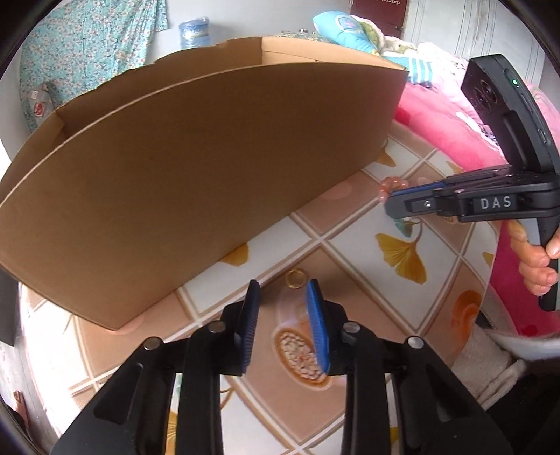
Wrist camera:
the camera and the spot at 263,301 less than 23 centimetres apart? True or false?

True

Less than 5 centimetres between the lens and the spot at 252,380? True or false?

False

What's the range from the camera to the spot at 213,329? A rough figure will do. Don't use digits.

Seven centimetres

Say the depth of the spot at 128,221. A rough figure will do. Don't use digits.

Seven centimetres

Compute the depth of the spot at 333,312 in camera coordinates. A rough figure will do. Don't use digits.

Nine centimetres

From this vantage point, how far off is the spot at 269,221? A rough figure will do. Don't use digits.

Fifteen centimetres

